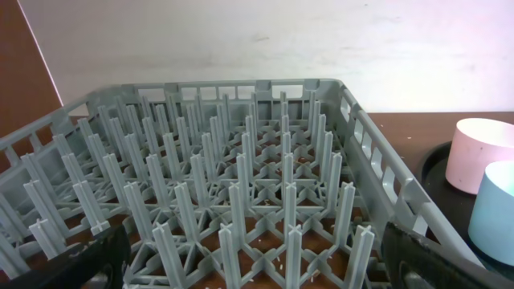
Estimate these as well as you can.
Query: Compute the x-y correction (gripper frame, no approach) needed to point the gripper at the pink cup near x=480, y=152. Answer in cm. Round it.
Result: 27 right / 8 down
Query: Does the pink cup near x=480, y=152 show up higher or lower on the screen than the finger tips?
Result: higher
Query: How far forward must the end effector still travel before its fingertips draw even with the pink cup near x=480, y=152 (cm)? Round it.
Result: 21
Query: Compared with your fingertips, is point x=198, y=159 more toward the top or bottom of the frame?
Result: top
